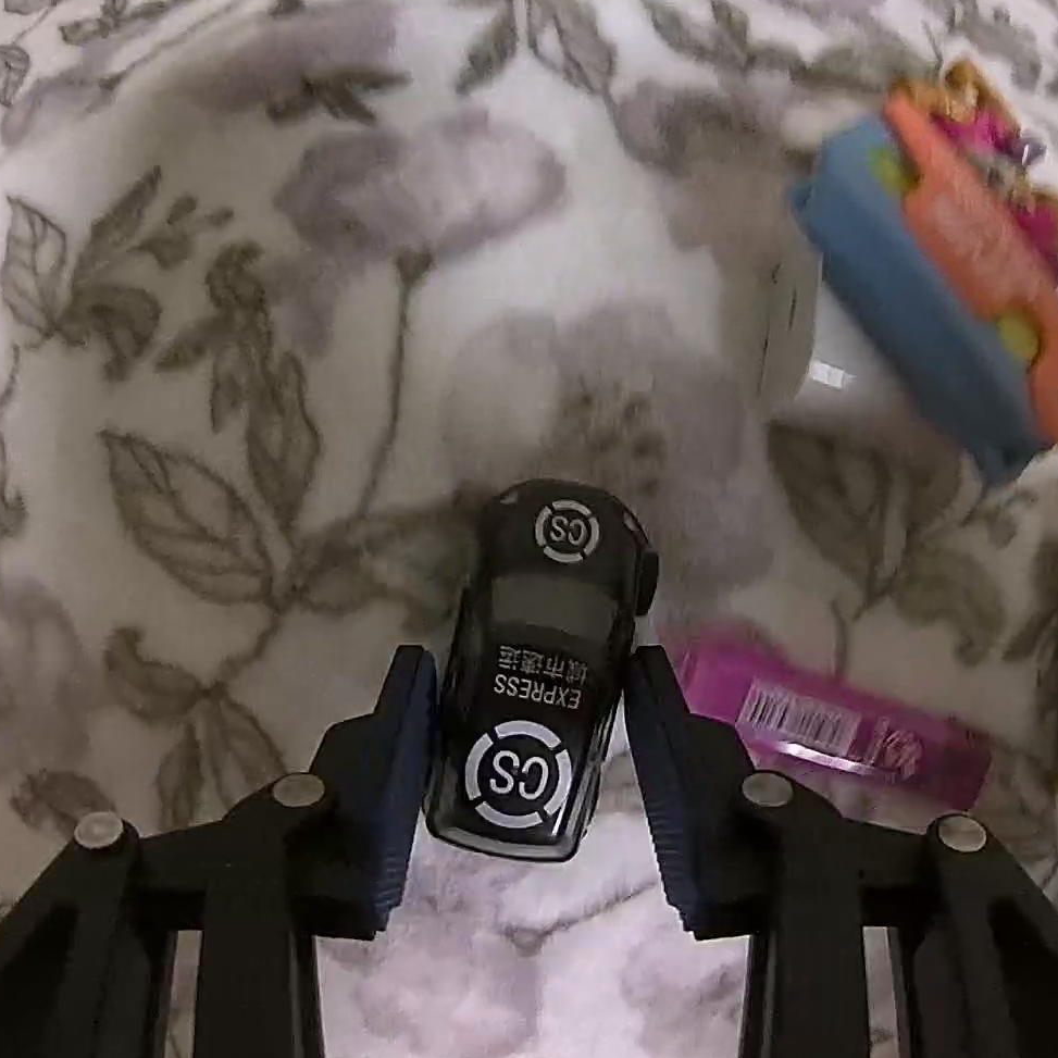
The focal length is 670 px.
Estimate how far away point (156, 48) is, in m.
0.153
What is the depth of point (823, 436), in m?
0.133
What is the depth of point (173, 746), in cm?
12.7
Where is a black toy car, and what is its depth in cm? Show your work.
Position in the image: (538, 673)
Opposite edges: (448, 649), (623, 691)
Apparent size = √((623 − 448)² + (691 − 649)²) = 180 px
Real size ≈ 3.0 cm
Distance from the camera = focal length × real size / apparent size = 670 × 3.0 / 180 = 11.2 cm
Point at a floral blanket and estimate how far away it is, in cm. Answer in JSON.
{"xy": [92, 293], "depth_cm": 14.1}
